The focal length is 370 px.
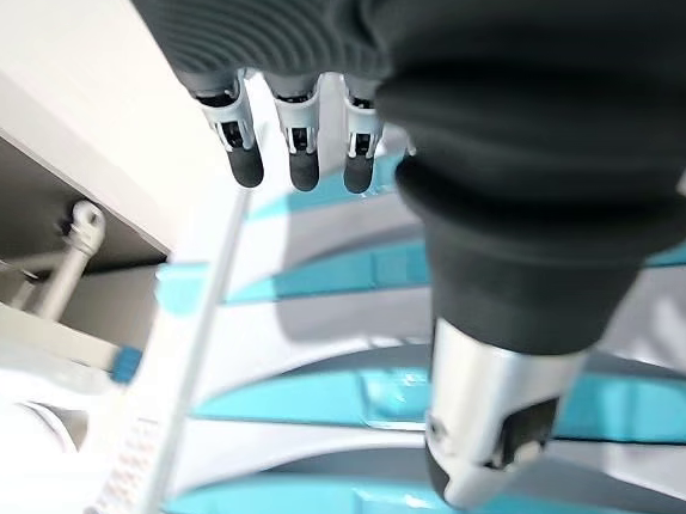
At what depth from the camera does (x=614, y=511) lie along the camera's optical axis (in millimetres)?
171

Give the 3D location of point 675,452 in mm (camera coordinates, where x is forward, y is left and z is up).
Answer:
(182, -162, -96)

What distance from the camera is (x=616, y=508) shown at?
0.173m

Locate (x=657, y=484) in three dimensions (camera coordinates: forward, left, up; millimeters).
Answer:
(176, -150, -109)

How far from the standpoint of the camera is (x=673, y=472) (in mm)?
178

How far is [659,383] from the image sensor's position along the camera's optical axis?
20.1 centimetres

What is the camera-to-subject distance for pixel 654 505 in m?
0.171

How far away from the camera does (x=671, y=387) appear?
197 mm

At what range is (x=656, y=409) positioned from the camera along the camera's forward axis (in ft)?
0.638

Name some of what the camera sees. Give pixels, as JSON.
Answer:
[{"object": "blue drawer fronts", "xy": [307, 392]}]

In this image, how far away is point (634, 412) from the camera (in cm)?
19.7
